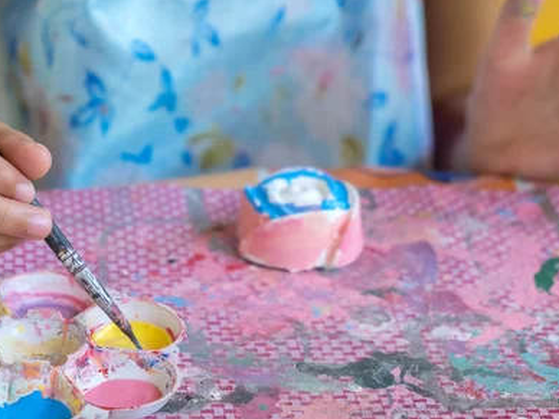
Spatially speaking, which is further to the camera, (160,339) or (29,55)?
(29,55)

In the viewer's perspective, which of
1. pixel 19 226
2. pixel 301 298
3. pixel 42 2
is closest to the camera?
pixel 19 226

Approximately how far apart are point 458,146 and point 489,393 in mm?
406

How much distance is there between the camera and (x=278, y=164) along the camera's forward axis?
1033 mm

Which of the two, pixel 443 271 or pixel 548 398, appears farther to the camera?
pixel 443 271

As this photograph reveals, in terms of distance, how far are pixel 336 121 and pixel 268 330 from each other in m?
0.39

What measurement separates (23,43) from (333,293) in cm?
41

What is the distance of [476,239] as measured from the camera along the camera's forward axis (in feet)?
2.68

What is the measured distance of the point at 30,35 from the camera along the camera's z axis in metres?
0.91

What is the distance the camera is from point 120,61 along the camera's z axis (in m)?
0.90

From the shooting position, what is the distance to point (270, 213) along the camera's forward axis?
745mm

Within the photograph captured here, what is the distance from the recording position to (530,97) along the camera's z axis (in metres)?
0.92

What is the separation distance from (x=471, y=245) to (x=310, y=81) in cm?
28

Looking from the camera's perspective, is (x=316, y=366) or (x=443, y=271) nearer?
(x=316, y=366)

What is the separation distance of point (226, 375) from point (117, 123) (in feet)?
1.29

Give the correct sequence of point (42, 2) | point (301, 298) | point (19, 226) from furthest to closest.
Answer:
point (42, 2)
point (301, 298)
point (19, 226)

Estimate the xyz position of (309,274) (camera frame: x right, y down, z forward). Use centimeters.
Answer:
(2, 5, 75)

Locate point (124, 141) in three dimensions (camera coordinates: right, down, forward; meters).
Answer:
(-0.15, -0.07, 0.96)

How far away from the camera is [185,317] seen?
0.67 meters

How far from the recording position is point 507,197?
0.89 metres

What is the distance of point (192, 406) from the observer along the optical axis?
58cm

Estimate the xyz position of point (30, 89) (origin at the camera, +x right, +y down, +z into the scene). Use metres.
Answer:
(-0.24, -0.12, 0.94)

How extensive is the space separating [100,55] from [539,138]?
41cm
